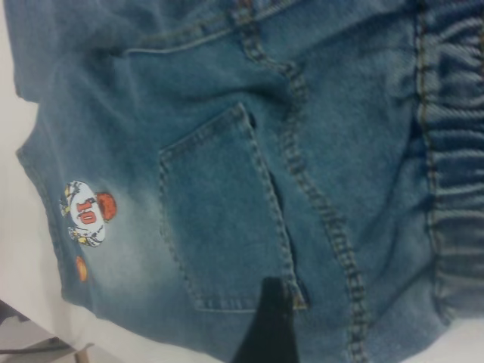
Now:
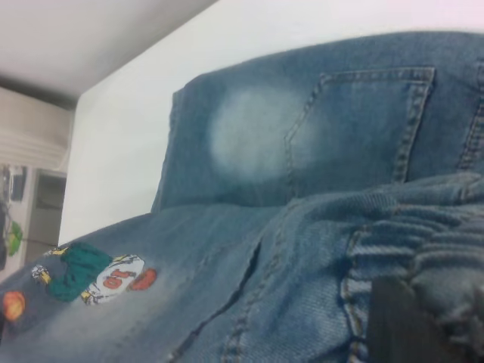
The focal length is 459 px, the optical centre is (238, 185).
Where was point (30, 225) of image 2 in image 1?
out of view
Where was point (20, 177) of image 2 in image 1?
out of view
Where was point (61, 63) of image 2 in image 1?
out of view
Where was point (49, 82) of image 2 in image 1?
out of view
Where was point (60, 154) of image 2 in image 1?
out of view
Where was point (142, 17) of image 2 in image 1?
out of view
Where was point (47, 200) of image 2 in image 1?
out of view
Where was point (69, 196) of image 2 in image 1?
out of view
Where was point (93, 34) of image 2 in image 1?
out of view
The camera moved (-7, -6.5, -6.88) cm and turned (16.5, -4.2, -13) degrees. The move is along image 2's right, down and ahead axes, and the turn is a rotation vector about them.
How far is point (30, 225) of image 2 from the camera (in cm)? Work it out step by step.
Same point in image 1: out of view, so can't triangulate
Estimated depth ~ 168.5 cm
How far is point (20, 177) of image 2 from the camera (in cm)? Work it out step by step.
Same point in image 1: out of view, so can't triangulate
Estimated depth ~ 177.3 cm
